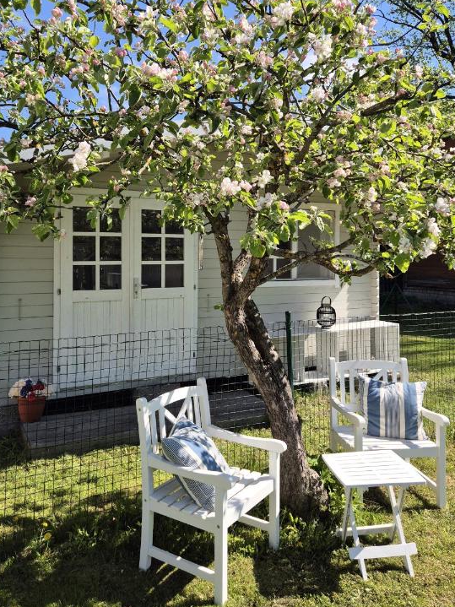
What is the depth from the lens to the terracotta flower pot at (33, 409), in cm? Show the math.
Edges: (17, 409), (44, 409)
True size across the view: about 28.7 cm
Size in pixels = 44 - 17 = 27 px
Focal length: about 520 px
Depth = focal length * true size / size in pixels = 520 * 28.7 / 27 = 552.7 cm
